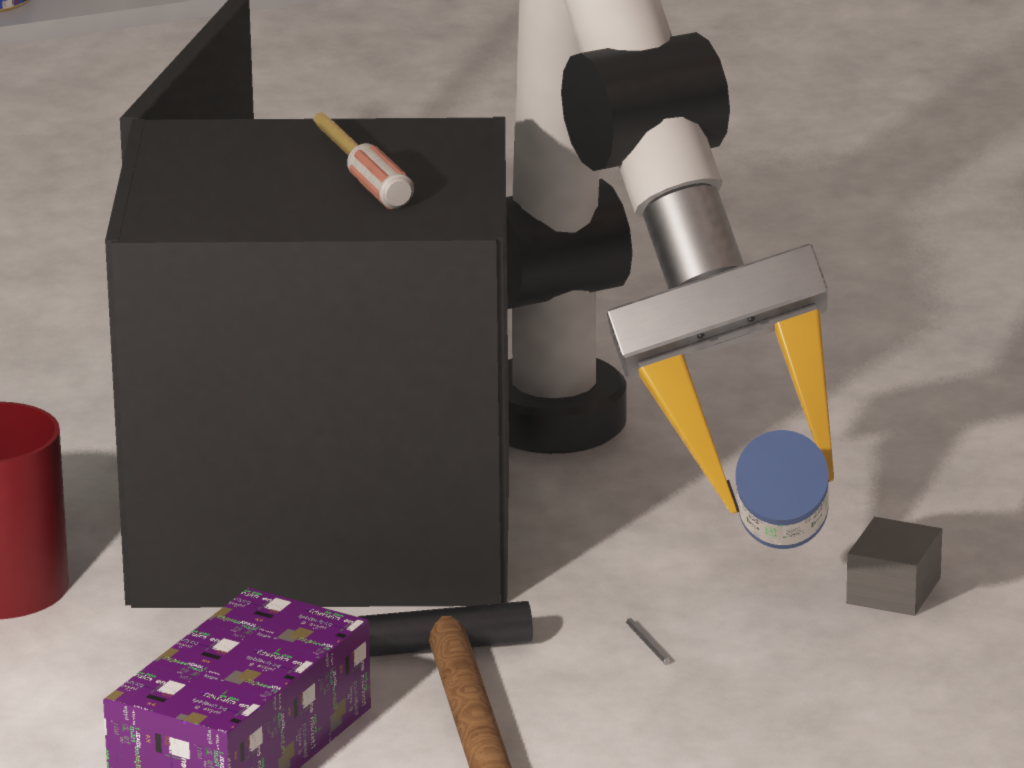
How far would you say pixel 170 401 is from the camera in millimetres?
2787

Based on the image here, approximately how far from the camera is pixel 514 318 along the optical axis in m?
3.05

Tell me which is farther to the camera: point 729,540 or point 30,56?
point 30,56

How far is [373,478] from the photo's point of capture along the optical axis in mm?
2810

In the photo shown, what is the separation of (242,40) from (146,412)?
0.43m

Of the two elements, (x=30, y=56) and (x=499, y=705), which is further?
(x=30, y=56)

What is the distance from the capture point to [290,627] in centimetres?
269.2

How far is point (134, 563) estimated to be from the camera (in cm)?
283.7

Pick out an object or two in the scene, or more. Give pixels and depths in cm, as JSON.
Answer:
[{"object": "screwdriver", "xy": [370, 166], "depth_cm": 279.1}]

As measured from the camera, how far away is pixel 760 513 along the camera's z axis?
2.71 m

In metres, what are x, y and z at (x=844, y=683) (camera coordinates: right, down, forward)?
(0.210, 0.189, 2.751)

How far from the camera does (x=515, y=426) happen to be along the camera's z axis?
304.6 centimetres

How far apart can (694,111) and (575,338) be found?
0.27m

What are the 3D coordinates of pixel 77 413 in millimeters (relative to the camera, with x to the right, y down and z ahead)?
(-311, 21, 3117)

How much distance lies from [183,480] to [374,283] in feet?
0.62

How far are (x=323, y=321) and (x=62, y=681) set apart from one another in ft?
0.93

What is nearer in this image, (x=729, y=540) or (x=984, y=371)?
(x=729, y=540)

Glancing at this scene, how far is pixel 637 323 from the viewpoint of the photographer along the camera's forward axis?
278.4cm
